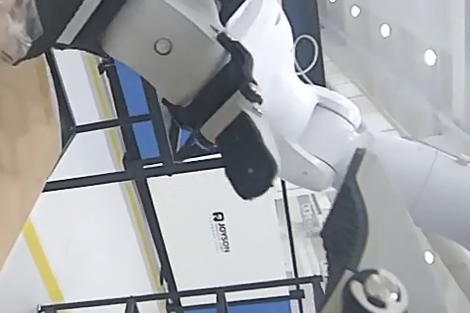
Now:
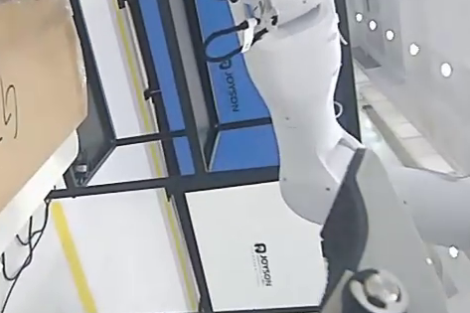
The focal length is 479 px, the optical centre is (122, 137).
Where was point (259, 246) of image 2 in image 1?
[217, 215]
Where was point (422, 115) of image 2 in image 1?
[364, 77]
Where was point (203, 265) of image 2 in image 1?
[162, 236]
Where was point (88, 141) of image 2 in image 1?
hidden
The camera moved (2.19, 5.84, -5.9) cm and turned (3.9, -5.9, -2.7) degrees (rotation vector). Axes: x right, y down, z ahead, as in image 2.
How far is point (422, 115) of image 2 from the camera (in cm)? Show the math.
In image 1: (364, 77)
Lens distortion: too large to triangulate
Depth ~ 545.5 cm
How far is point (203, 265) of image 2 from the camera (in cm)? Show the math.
In image 1: (162, 236)
Lens distortion: small
With the camera's turn undone = (162, 236) rotated by (-3.9, 5.9, 2.7) degrees = (208, 275)
Parallax in y = 275 - 265 = 10 px
Pixels from centre = 275 - 137 = 138 px
Depth = (focal length * move down - pixels from centre * move ahead) / parallax = (479 * 5.84 - 138 * (-5.9)) / 10 = (2797.36 - (-814.2)) / 10 = 3611.56 / 10 = 361.2 cm
